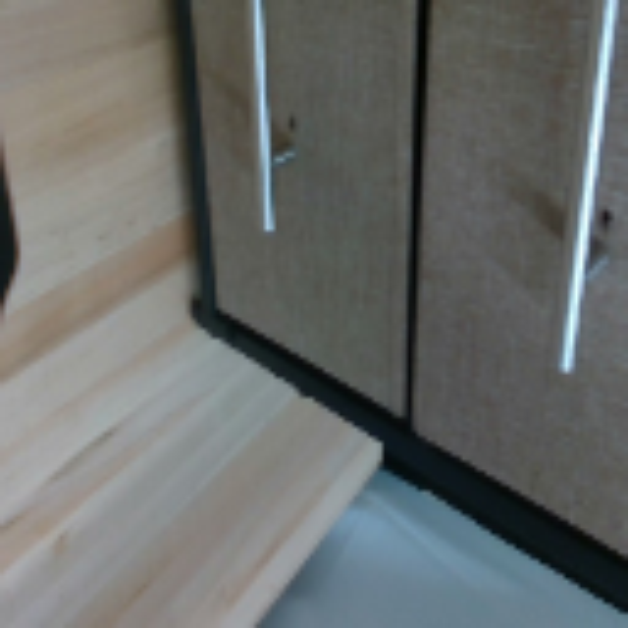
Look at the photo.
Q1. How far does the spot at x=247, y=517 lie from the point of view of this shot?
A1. 26.5 inches

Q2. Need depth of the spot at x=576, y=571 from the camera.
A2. 14.2 inches

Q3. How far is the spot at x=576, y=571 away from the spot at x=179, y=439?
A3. 14.0 inches

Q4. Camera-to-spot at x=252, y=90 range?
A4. 16.2 inches

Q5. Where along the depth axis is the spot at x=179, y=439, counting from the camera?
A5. 22.6 inches

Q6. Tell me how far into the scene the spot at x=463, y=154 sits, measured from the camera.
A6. 13.4 inches

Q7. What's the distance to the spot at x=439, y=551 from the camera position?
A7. 32.4 inches

